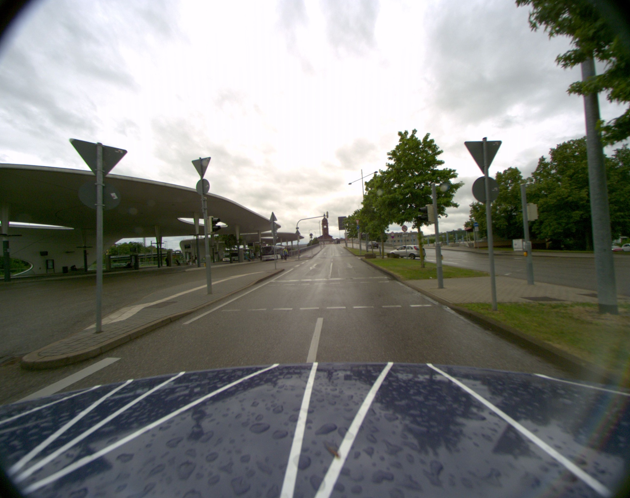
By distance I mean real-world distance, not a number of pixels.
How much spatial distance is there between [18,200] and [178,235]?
33.0 m

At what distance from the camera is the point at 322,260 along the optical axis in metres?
25.9

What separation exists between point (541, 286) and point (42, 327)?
15.4 meters

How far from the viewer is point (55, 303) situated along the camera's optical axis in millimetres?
8706

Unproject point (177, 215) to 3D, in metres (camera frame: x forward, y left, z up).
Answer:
(27.68, 17.03, 4.15)

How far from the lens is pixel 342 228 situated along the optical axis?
61.6 metres

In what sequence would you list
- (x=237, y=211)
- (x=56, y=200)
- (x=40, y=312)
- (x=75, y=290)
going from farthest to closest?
(x=237, y=211), (x=56, y=200), (x=75, y=290), (x=40, y=312)

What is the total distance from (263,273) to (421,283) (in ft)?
32.1

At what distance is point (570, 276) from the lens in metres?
9.87

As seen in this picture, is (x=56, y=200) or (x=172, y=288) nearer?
(x=172, y=288)

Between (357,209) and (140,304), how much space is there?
37.4m

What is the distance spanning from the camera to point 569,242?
108 feet

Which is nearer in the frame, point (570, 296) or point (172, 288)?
point (570, 296)

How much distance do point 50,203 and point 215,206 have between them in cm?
1289

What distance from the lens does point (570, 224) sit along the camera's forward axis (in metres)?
21.9

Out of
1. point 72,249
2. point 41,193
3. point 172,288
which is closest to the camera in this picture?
point 172,288

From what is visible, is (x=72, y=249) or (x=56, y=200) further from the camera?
(x=72, y=249)

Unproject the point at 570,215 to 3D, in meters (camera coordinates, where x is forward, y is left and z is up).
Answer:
(21.89, -25.31, 3.27)

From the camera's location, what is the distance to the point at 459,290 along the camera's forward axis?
767 centimetres

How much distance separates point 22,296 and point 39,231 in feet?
121

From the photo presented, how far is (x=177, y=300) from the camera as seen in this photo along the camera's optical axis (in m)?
7.77

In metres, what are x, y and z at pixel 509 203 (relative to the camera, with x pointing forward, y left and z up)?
(27.70, -24.33, 5.70)

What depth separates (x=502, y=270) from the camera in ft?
41.5
